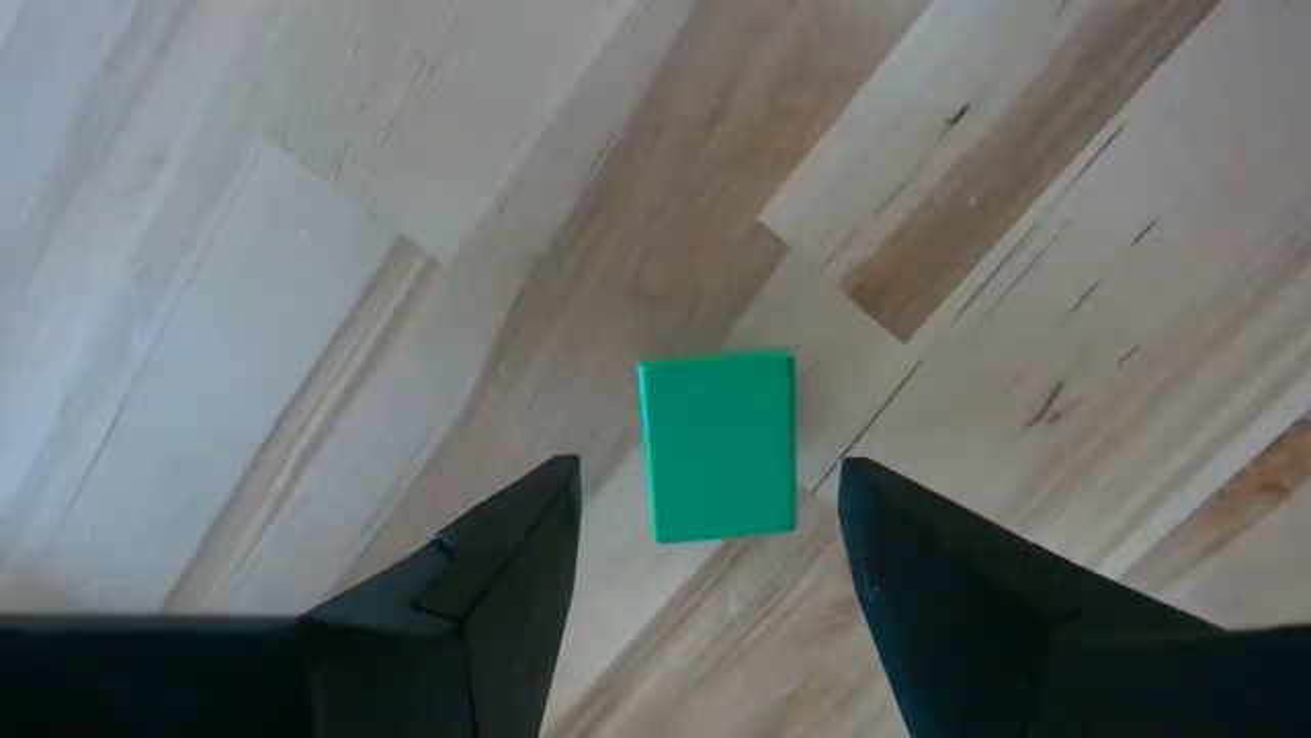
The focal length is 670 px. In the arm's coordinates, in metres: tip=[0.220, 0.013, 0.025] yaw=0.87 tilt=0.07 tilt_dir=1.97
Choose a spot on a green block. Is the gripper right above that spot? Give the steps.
Green block: pixel (715, 445)
Spot straight below the gripper: (708, 440)
Error right in the picture ≈ 0.001 m
Error up in the picture ≈ -0.002 m
Picture right, in the arm's axes = (cos(yaw), sin(yaw)) = (cos(0.87), sin(0.87)) = (0.645, 0.764)
Picture up, in the arm's axes = (-sin(yaw), cos(yaw)) = (-0.764, 0.645)
Move = error right * picture right + error up * picture up = 0.001 * (0.645, 0.764) + (-0.002) * (-0.764, 0.645) = (0.002, -0.001) m
New position = tip + move = (0.220, 0.013) + (0.002, -0.001) = (0.222, 0.012) m
Length of the move = sqrt(0.002^2 + (-0.001)^2) = 0.002 m
Lined up (within 0.02 m)? 0.002 < 0.02, so yes
